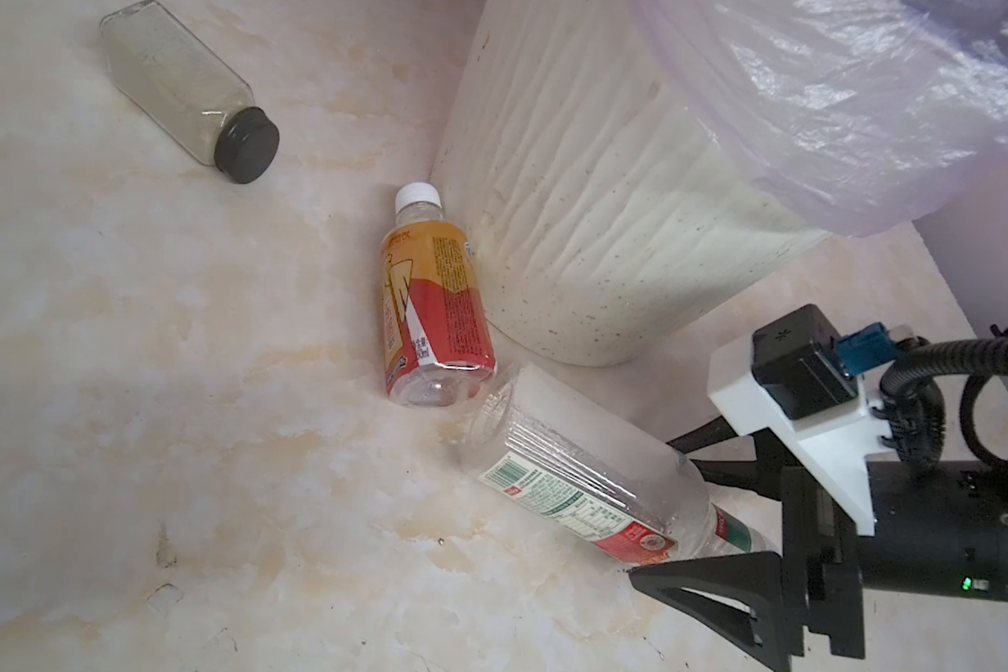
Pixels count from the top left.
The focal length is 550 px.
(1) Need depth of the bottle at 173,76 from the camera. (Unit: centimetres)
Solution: Estimated at 32.2 centimetres.
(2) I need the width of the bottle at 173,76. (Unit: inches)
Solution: My estimate is 2.1 inches.
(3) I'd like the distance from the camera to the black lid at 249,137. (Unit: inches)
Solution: Estimated at 12.9 inches.
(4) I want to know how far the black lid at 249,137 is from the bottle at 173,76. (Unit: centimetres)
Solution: Looks like 5.4 centimetres.
